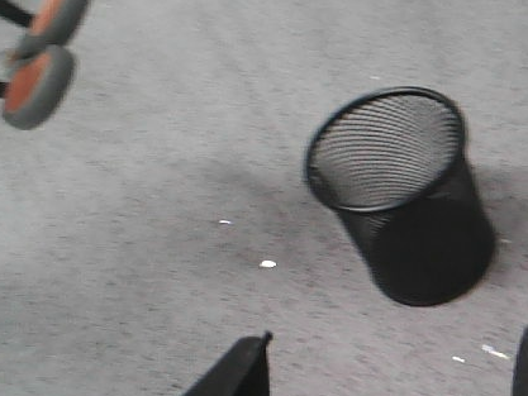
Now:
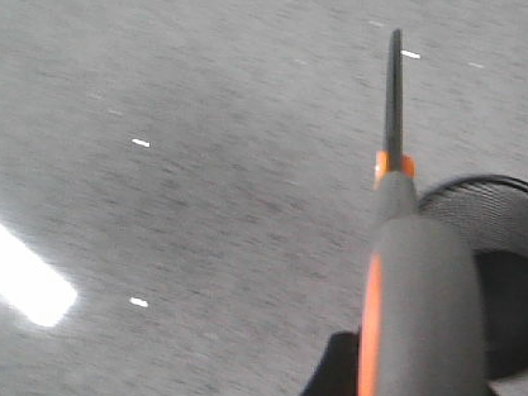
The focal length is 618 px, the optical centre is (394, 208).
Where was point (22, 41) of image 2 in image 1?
out of view
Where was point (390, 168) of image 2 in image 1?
moved
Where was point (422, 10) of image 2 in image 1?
[321, 54]
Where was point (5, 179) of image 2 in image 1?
out of view
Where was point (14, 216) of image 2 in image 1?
out of view
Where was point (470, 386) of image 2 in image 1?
on the gripper
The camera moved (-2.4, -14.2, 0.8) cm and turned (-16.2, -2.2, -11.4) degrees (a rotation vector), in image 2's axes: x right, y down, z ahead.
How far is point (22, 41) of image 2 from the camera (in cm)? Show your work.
Match in image 1: out of view, so can't triangulate
Depth by eye ≈ 57.9 cm
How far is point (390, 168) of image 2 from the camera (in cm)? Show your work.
Match in image 1: it moved, so can't triangulate
Depth by eye ≈ 14.5 cm
